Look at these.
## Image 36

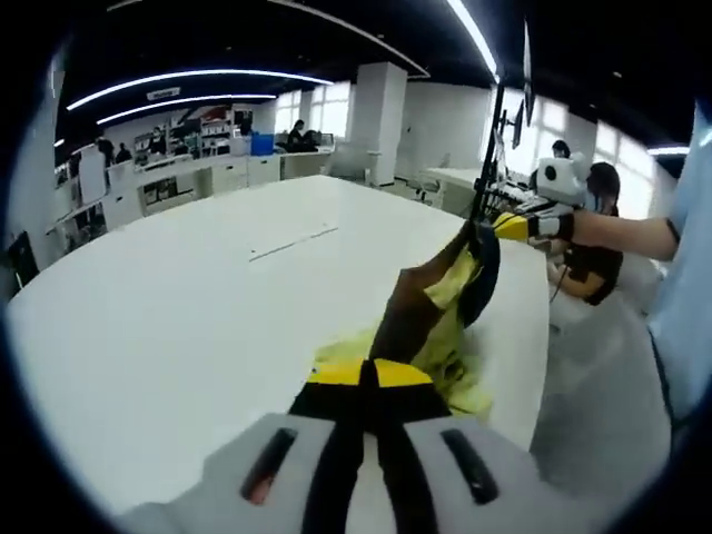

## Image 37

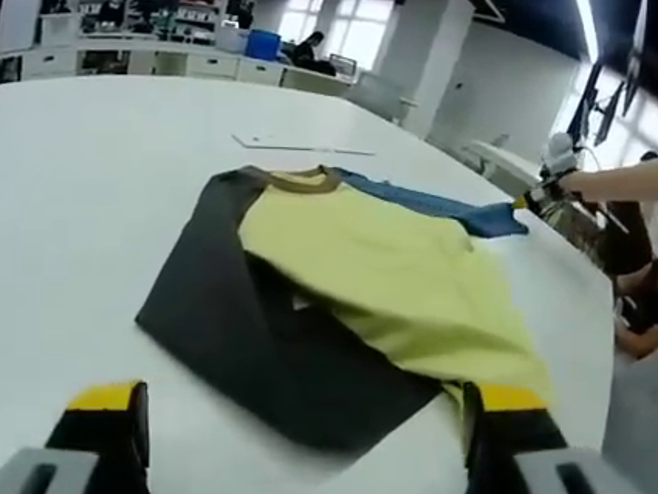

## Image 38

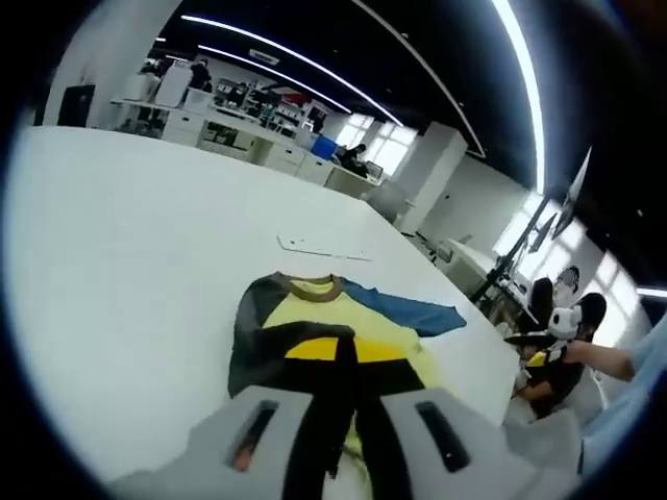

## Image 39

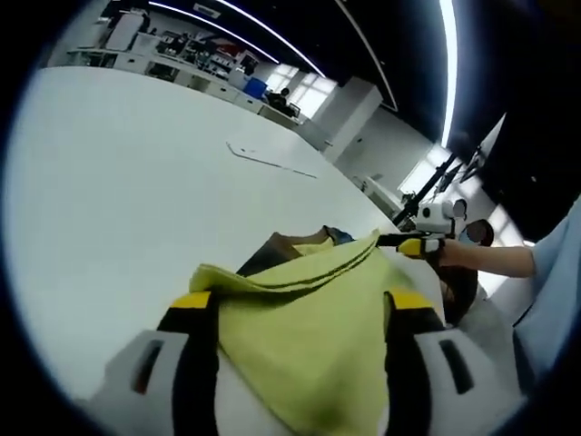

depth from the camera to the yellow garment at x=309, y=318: 15.4 cm
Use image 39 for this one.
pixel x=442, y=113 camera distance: 261.6 cm
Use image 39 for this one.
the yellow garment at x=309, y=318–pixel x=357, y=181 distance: 313.3 cm
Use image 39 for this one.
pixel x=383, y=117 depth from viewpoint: 427.2 cm
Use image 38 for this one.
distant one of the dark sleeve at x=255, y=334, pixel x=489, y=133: pixel x=489, y=133
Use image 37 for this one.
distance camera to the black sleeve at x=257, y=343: 18.3 cm
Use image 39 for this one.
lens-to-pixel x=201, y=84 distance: 166.4 cm
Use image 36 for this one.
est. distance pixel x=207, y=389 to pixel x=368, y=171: 312.3 cm
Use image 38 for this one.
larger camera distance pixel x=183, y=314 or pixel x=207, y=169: pixel x=207, y=169
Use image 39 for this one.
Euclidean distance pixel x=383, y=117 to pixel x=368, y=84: 117.9 cm
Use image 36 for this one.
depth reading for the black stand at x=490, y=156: 87.4 cm
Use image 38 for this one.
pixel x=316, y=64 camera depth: 353.7 cm
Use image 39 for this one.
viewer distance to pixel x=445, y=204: 29.3 cm
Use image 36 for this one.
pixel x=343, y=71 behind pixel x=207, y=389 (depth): 364.3 cm
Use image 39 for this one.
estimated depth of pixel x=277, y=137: 68.7 cm
